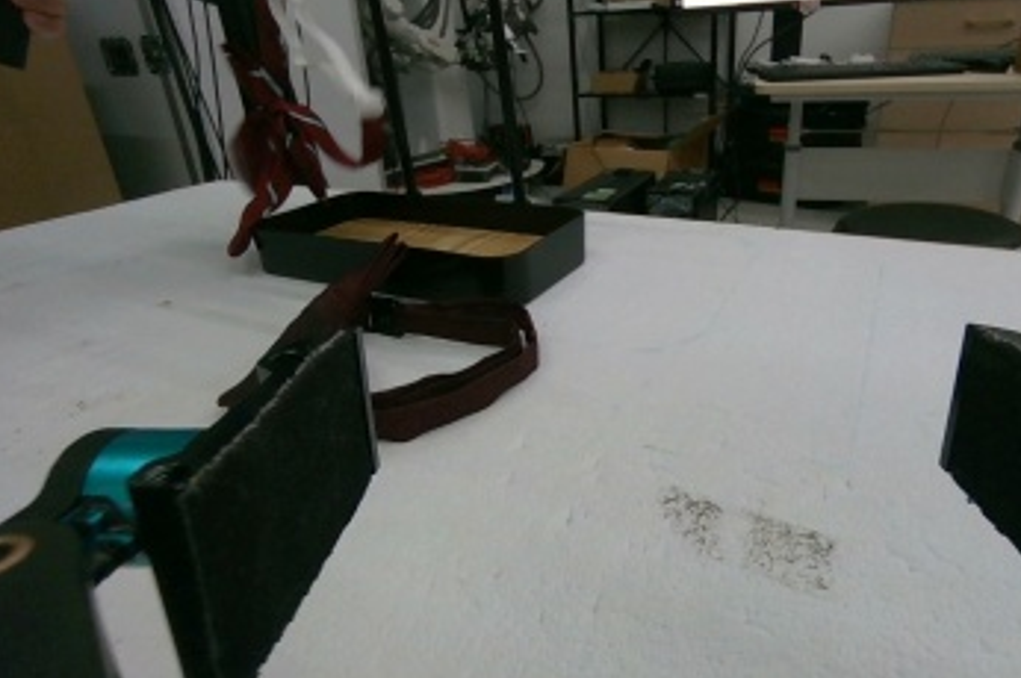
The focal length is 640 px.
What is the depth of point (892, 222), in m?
1.176
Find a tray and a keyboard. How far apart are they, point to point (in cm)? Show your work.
Tray: at (461, 263), depth: about 32.8 cm
Keyboard: at (910, 69), depth: about 138.1 cm
Offset across the image: about 92.6 cm
Depth offset = 138.1 - 32.8 = 105.3 cm
Straight-line distance = sqrt(offset across the image^2 + depth offset^2) = sqrt(92.6^2 + 105.3^2) = 140.2 cm
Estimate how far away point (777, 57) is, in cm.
172.5
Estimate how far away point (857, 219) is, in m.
1.202
